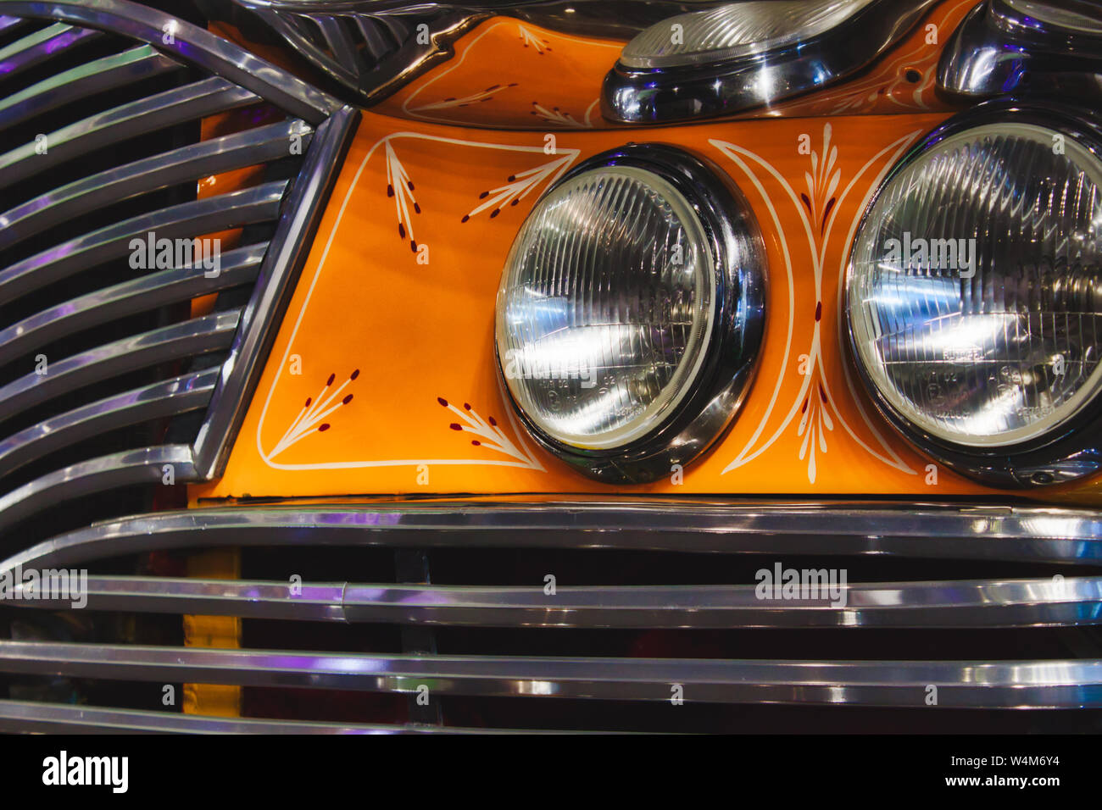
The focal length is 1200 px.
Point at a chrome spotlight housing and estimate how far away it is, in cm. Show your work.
Location: (631, 313)
Opposite edges: (601, 479), (664, 147)
Size in the image = √((664 - 601)² + (479 - 147)²) = 338 px
Actual size ≈ 20.9 cm
Depth = focal length · actual size / size in the image = 1200 · 20.9 / 338 = 74.2 cm
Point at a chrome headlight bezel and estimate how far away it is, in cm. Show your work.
Location: (720, 341)
Opposite edges: (650, 480), (716, 167)
Size in the image = √((716 - 650)² + (480 - 167)²) = 320 px
Actual size ≈ 20.0 cm
Depth = focal length · actual size / size in the image = 1200 · 20.0 / 320 = 75.0 cm
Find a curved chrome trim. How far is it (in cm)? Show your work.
Location: (274, 289)
Opposite edges: (201, 474), (346, 107)
Size in the image = √((346 - 201)² + (474 - 107)²) = 395 px
Actual size ≈ 28.9 cm
Depth = focal length · actual size / size in the image = 1200 · 28.9 / 395 = 87.8 cm
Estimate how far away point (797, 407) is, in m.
0.75
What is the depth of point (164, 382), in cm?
88.6
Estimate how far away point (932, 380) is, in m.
0.67
